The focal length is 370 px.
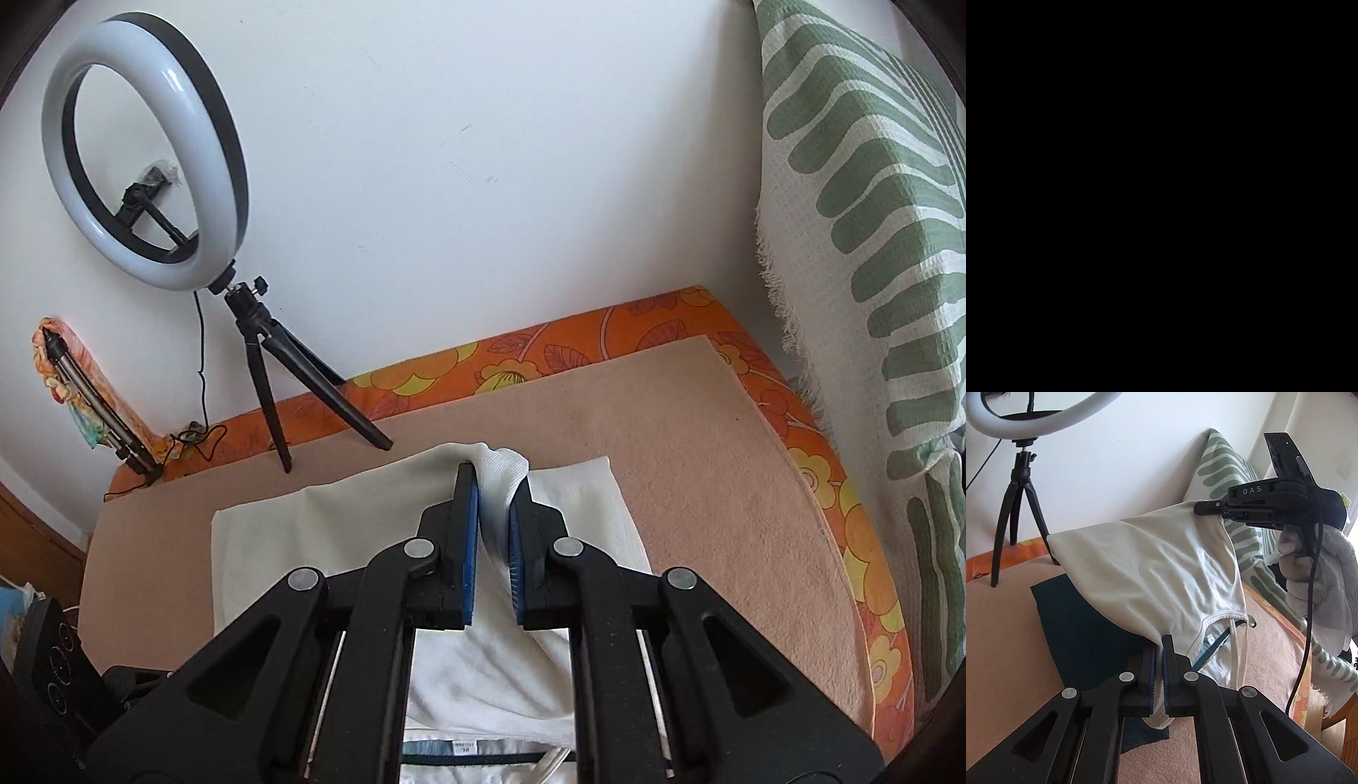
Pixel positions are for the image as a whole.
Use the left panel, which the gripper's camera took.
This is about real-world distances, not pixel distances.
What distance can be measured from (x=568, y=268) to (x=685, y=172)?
0.173 meters

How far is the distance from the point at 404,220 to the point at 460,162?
0.251 feet

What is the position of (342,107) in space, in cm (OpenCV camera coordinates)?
(-11.6, -22.7, 22.9)

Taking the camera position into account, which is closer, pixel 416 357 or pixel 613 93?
pixel 613 93

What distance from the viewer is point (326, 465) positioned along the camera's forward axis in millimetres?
361

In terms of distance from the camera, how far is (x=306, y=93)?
0.210m

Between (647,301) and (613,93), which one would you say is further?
(647,301)

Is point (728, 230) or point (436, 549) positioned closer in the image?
point (436, 549)

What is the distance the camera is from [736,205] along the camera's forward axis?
0.328m

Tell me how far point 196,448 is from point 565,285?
1.914ft

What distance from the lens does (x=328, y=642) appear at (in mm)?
60

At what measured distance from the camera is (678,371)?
329 millimetres

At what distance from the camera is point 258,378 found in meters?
0.300

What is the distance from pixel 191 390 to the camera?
16.17 inches

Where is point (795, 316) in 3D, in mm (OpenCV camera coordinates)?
(324, -65, 278)

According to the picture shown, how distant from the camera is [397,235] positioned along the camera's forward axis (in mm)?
329

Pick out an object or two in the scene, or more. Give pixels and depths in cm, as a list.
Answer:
- pink blanket [695,434]: 28.1 cm

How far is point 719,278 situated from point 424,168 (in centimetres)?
38.4
